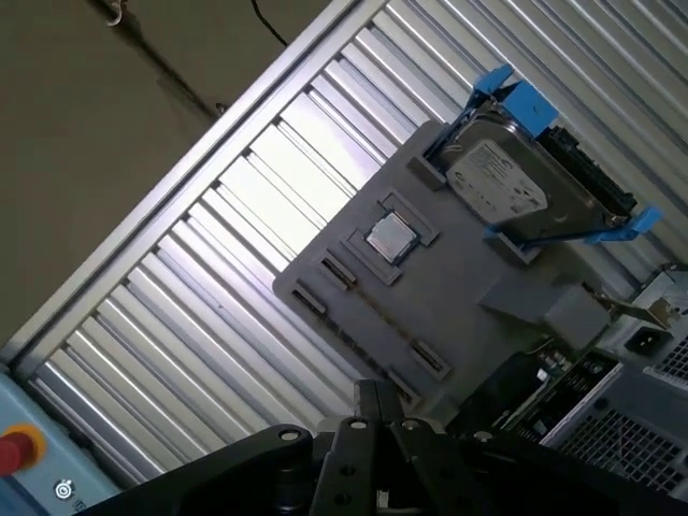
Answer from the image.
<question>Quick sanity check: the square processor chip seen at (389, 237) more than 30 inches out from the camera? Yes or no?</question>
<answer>No.</answer>
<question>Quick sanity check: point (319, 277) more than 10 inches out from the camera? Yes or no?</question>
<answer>Yes.</answer>
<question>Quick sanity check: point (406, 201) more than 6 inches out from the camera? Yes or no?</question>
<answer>Yes.</answer>
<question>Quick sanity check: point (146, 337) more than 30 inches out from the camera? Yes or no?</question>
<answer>No.</answer>
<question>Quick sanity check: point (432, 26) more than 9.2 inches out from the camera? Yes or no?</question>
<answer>Yes.</answer>
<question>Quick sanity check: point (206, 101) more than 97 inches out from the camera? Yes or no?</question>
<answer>No.</answer>
